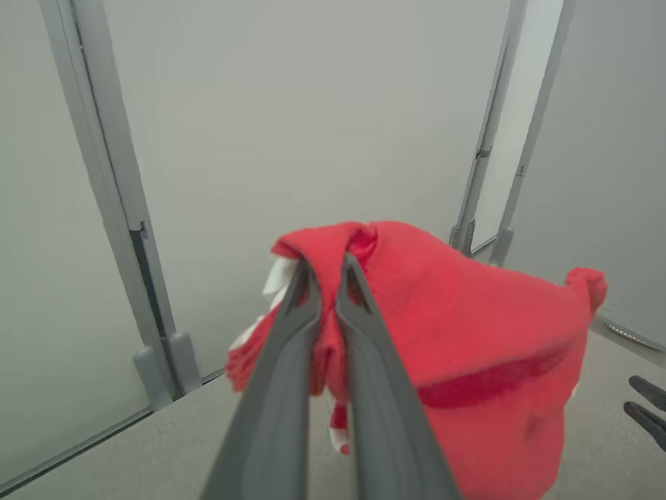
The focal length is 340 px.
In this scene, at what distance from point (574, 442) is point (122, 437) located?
528mm

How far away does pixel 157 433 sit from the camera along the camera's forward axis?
39.7 centimetres

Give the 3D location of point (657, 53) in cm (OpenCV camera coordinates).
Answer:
(59.1, -35.7, 57.8)

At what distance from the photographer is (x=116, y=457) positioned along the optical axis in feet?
1.216

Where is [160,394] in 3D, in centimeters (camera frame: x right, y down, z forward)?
(-25.4, 21.3, 50.4)

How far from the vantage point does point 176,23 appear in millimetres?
355

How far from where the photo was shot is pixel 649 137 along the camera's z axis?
0.626 meters

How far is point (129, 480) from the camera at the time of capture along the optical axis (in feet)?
1.145

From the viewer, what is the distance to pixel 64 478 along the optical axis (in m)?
0.351

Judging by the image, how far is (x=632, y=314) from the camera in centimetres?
73.2

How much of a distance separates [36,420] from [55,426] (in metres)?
0.025

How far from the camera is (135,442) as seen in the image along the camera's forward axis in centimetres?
38.7

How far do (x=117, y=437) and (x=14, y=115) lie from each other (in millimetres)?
360

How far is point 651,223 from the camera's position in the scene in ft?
2.181

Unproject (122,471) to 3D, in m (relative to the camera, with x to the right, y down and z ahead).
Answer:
(-0.223, 0.235, 0.358)
